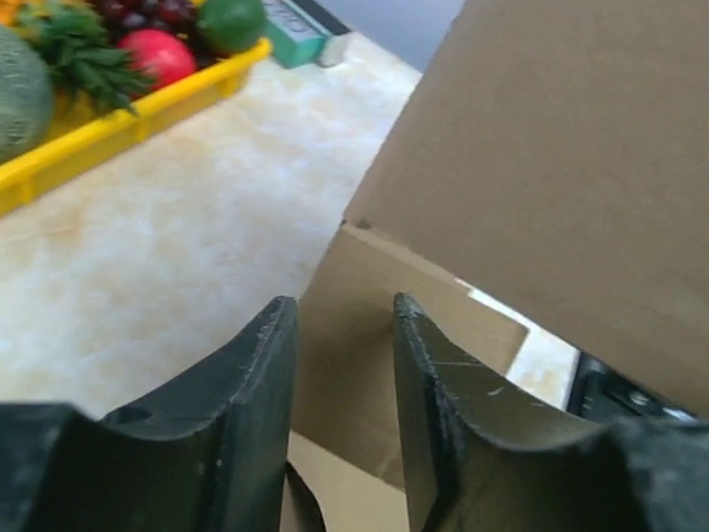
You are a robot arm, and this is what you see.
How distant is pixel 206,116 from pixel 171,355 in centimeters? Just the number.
28.3

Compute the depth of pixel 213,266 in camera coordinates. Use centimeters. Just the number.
49.6

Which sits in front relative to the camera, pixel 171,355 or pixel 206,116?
pixel 171,355

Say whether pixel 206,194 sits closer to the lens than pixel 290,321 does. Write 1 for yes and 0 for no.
0

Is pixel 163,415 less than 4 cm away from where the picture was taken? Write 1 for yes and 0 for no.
0

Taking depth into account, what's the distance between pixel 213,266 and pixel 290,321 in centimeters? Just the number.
38.5

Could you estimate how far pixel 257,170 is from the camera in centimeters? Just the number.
58.3

